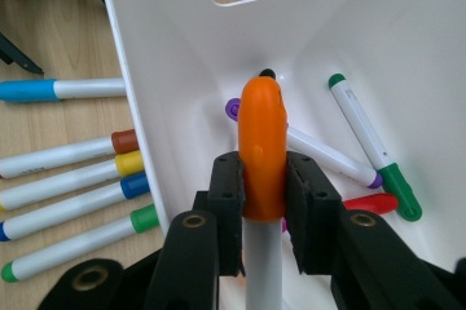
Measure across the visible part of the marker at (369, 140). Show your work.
Actual size: about 13.4 cm
Opposite edges: (331, 76), (416, 220)
Size in the image = sqrt((416 - 331)^2 + (220 - 76)^2) = 167 px
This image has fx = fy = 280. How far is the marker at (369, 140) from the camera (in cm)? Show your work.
Depth = focal length * actual size / size in the image = 280 * 13.4 / 167 = 22.5 cm
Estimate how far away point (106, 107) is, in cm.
23.3
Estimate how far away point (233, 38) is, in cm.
19.0
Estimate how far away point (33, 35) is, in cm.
24.3
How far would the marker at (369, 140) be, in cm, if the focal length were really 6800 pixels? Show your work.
Depth = focal length * actual size / size in the image = 6800 * 13.4 / 167 = 545.6 cm
